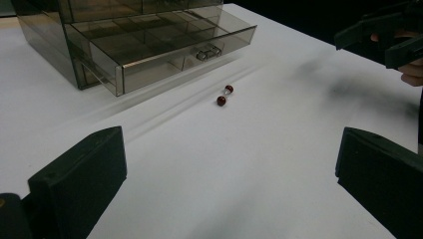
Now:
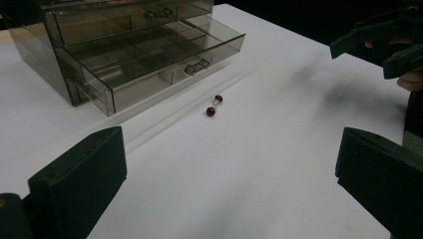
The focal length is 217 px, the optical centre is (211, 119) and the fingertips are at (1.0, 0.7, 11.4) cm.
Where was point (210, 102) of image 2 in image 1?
[220, 92]
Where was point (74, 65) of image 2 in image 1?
[82, 43]
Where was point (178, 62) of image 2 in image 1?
[190, 46]
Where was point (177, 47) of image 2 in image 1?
[186, 36]
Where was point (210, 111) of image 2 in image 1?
[220, 100]
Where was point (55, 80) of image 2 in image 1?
[61, 62]
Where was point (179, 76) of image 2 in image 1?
[190, 62]
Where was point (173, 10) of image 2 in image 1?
out of view
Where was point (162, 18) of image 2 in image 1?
[173, 4]
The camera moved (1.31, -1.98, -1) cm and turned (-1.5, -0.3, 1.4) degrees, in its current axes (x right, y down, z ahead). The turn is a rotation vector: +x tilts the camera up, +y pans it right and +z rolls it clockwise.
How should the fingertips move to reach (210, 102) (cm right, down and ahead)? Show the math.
Match in image 1: (220, 92)
Lens distortion: small
Corrected for the turn = (220, 92) rotated by (1.5, 0.3, -1.4) degrees = (220, 86)
Shift in y = 86 - 102 = -16 px
Pixels from centre = 86 - 119 = -33 px
Depth = (focal length * move down - pixels from centre * move ahead) / shift = (217 * (-1.98) - (-33) * (-1)) / (-16) = (-429.66 - 33) / (-16) = -462.66 / (-16) = 28.9 cm
Right of the camera = (x - centre x) * depth / focal length = (210 - 211) * 28.9 / 217 = -0.1 cm
Down from the camera = (y - centre y) * depth / focal length = (102 - 119) * 28.9 / 217 = -2.3 cm
Offset = (right, down, depth) - fingertips = (-0.1, -2.3, 28.9) - (1.0, 0.7, 11.4) = (-1.1, -3.0, 17.5) cm
Between the fingers? no
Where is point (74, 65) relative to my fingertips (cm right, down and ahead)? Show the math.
Match in image 1: (82, 43)
Lens distortion: small
Corrected for the turn = (82, 43) rotated by (1.5, 0.3, -1.4) degrees = (80, 40)
Shift in y = 40 - 65 = -25 px
Pixels from centre = 40 - 119 = -79 px
Depth = (focal length * move down - pixels from centre * move ahead) / shift = (217 * (-1.98) - (-79) * (-1)) / (-25) = (-429.66 - 79) / (-25) = -508.66 / (-25) = 20.3 cm
Right of the camera ≈ -12.9 cm
Down from the camera ≈ -5.2 cm
Offset = (right, down, depth) - fingertips = (-12.9, -5.2, 20.3) - (1.0, 0.7, 11.4) = (-13.9, -5.9, 8.9) cm
Between the fingers? no
